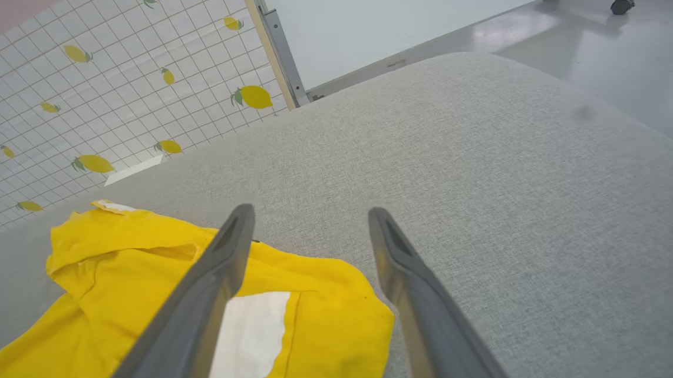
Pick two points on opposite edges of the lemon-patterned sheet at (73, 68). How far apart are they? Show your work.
Physical size ~ 47.3 cm
Edges: (48, 8), (116, 169)
Size in the image = sqrt((116 - 48)**2 + (169 - 8)**2) = 175 px
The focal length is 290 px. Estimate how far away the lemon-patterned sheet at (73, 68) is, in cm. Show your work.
Distance from the camera = focal length * physical size / size in the image = 290 * 47.3 / 175 = 78.4 cm
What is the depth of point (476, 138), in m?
0.28
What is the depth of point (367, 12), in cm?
96.0
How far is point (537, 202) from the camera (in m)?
0.22
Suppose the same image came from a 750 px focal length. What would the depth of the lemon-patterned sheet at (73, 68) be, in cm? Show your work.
Distance from the camera = focal length * physical size / size in the image = 750 * 47.3 / 175 = 202.7 cm
